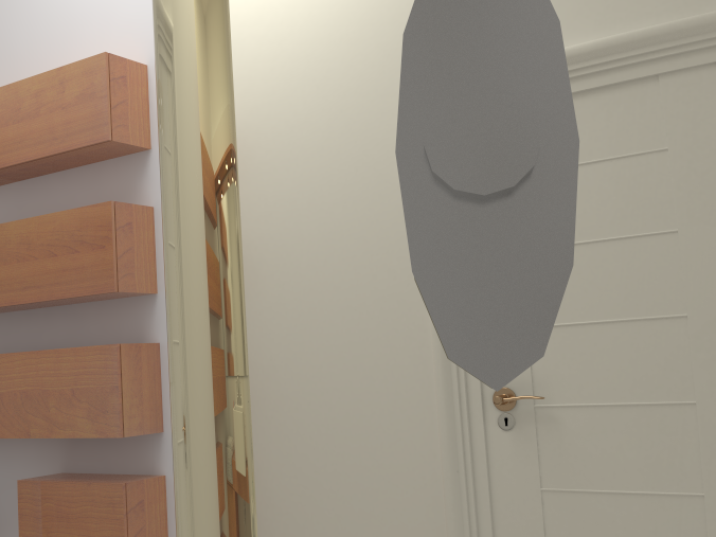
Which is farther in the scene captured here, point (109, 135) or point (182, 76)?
point (109, 135)

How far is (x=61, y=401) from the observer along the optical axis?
253cm

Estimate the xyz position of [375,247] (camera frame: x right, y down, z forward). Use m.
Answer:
(0.00, 0.00, 0.22)

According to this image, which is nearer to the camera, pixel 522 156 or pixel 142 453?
pixel 522 156

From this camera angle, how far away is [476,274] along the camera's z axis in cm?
21

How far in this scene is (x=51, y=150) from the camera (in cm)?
260

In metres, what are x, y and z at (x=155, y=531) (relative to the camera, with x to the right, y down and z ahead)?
(-0.54, 0.70, 2.48)

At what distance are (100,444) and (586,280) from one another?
2625mm

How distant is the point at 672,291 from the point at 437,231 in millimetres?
53

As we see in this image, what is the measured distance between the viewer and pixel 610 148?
22 cm

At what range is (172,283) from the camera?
0.21 meters

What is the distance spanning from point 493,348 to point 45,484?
256cm

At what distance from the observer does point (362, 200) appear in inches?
8.8

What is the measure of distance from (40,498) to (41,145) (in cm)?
99

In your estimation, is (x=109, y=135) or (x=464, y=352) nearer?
(x=464, y=352)

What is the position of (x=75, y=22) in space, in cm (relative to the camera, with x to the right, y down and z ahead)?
(-86, -75, 281)

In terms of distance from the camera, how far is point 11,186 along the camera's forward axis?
2.93 metres

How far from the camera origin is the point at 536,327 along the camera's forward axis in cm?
21

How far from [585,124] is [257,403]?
0.10 meters

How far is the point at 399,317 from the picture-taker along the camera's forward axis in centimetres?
22

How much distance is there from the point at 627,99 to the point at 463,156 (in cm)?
4
